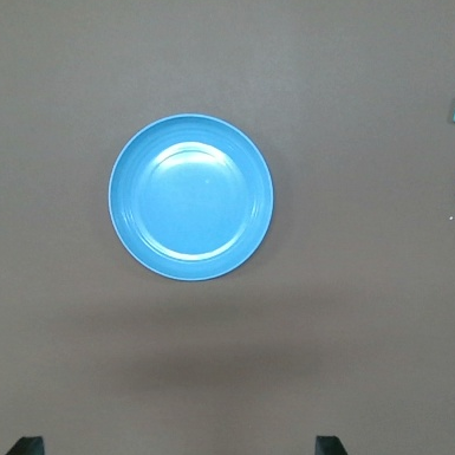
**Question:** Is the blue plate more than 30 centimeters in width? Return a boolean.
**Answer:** False

